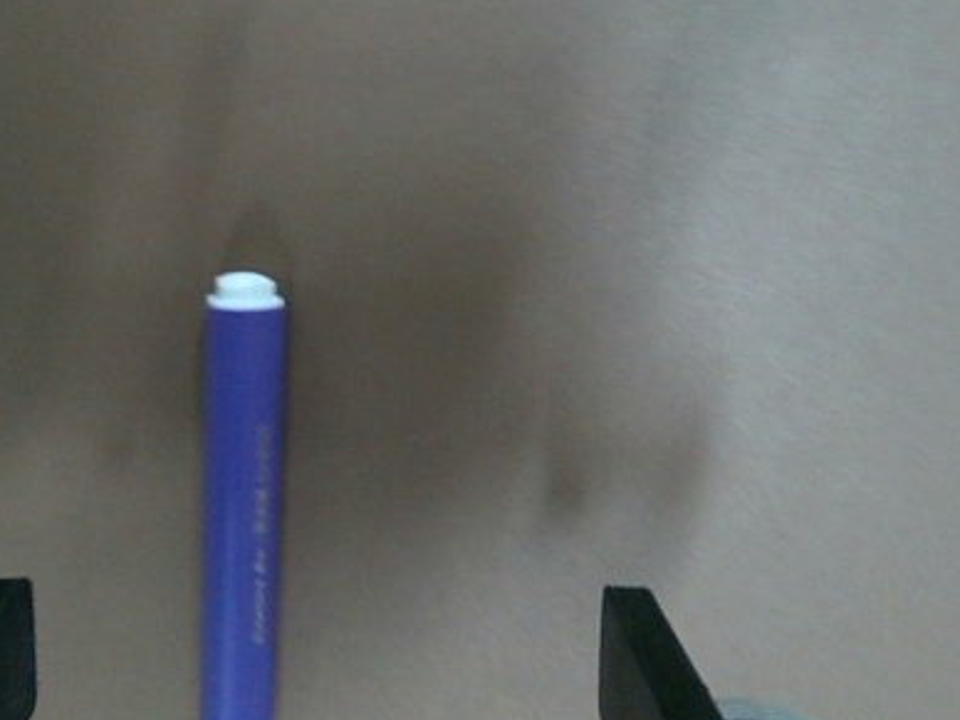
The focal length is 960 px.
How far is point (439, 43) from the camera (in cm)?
19.0
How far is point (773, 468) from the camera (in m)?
0.19
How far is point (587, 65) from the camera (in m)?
0.19
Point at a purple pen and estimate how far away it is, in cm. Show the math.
Pixel: (243, 533)
Edge pixels: (203, 547), (279, 549)
Span in pixels = sqrt((279 - 203)^2 + (549 - 547)^2) = 76 px
True span: about 1.6 cm
Depth = focal length * true span / span in pixels = 960 * 1.6 / 76 = 20.2 cm
